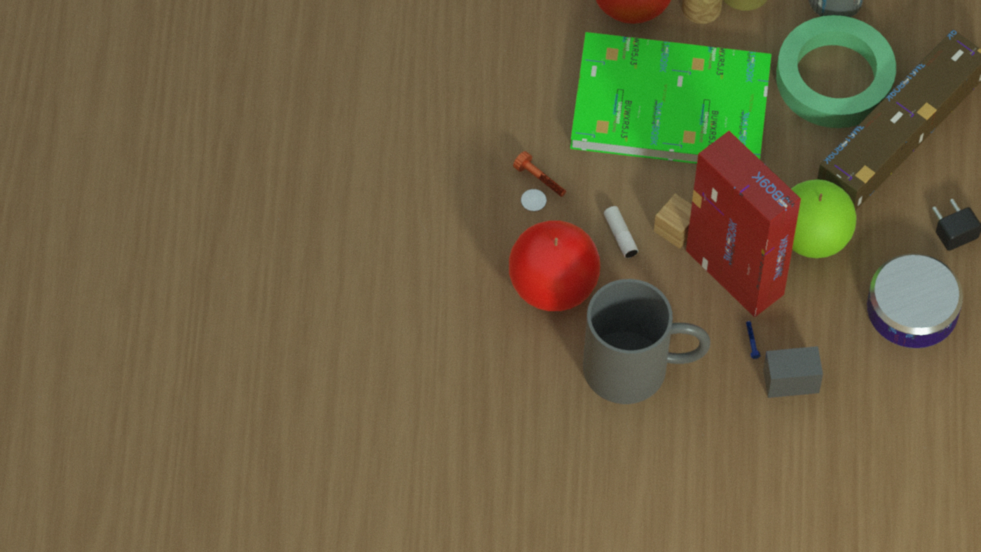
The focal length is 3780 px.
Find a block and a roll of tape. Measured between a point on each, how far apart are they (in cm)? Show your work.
Block: pixel (674, 221), depth ≈ 348.6 cm
Roll of tape: pixel (841, 36), depth ≈ 360.7 cm
Offset in the image plane ≈ 24.3 cm
Depth offset = 360.7 − 348.6 = 12.1 cm
Straight-line distance = √(offset in the image plane² + depth offset²) = √(24.3² + 12.1²) = 27.1 cm
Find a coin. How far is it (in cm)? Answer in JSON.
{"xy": [533, 200], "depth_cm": 352.6}
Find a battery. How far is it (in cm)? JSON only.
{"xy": [621, 232], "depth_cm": 349.7}
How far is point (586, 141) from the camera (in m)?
3.54
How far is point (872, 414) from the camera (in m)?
3.42
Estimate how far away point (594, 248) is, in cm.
343.8
